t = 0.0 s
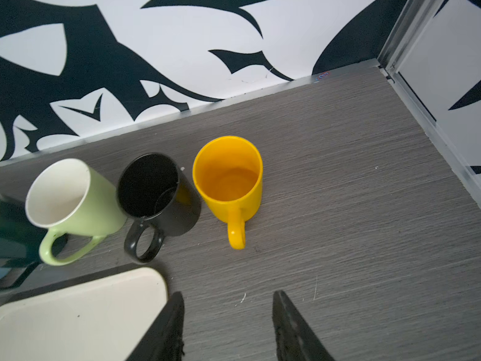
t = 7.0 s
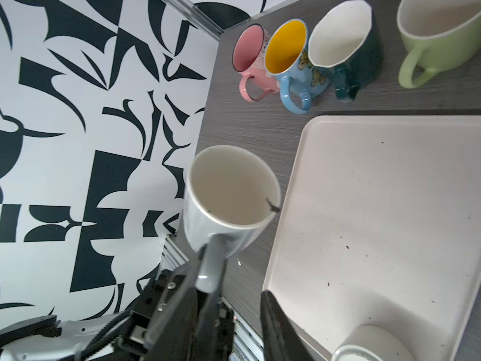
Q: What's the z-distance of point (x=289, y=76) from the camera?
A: 0.358 m
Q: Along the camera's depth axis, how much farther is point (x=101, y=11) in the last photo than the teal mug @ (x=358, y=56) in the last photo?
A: 0.236 m
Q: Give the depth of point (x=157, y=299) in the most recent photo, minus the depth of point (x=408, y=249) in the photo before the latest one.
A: -0.076 m
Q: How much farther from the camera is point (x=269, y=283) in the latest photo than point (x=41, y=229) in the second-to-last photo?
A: 0.181 m
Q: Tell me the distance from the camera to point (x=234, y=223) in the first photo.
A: 0.224 m
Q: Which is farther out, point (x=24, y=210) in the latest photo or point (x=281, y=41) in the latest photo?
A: point (x=24, y=210) in the latest photo
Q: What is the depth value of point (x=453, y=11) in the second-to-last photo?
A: 0.337 m
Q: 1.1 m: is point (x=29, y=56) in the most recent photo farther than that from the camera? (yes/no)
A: no
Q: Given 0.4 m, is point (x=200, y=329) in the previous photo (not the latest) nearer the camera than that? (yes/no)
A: yes
